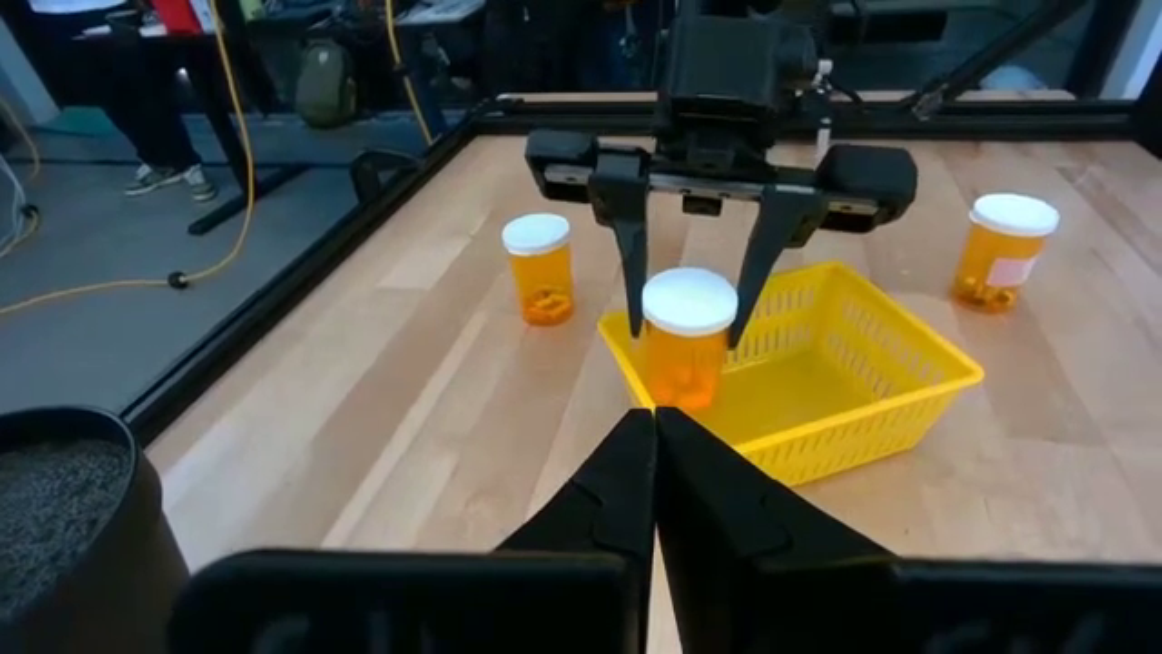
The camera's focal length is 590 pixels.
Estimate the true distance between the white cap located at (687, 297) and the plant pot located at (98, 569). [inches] 9.3 in
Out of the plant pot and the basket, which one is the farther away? the basket
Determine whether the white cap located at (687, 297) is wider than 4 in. no
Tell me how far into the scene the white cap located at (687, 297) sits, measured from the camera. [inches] 10.9 in
